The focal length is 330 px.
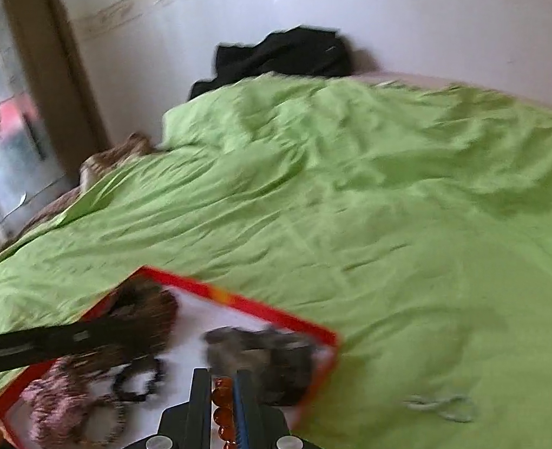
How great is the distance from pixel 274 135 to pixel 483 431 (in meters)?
0.58

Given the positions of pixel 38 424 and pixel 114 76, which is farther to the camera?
pixel 114 76

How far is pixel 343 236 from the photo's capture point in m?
0.45

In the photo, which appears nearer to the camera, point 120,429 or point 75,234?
point 120,429

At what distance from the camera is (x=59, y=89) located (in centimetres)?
95.2

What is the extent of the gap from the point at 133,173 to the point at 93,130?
66.5 centimetres

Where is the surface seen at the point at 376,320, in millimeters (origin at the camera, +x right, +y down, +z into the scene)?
(107, 94, 325)

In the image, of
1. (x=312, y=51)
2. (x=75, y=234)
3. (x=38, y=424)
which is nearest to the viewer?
(x=38, y=424)

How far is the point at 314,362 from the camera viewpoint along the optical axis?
256mm

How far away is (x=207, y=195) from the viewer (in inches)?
22.50

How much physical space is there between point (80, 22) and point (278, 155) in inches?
41.00

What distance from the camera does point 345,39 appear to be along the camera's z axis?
29.43 inches

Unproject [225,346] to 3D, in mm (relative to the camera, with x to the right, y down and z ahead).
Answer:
(-36, 90, 231)

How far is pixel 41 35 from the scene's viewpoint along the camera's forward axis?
0.83 metres

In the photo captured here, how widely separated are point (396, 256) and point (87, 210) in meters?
0.56

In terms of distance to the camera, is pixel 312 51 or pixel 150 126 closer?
pixel 312 51

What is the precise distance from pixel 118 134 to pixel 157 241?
974 mm

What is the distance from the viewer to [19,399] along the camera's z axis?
0.776 ft

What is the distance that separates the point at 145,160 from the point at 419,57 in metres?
0.70

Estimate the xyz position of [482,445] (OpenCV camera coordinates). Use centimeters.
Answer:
(18.7, 16.6, 19.5)

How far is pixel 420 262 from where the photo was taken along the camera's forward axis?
0.39 m

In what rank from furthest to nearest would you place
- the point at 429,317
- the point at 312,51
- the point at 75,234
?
the point at 312,51, the point at 75,234, the point at 429,317

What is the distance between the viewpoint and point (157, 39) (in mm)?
944
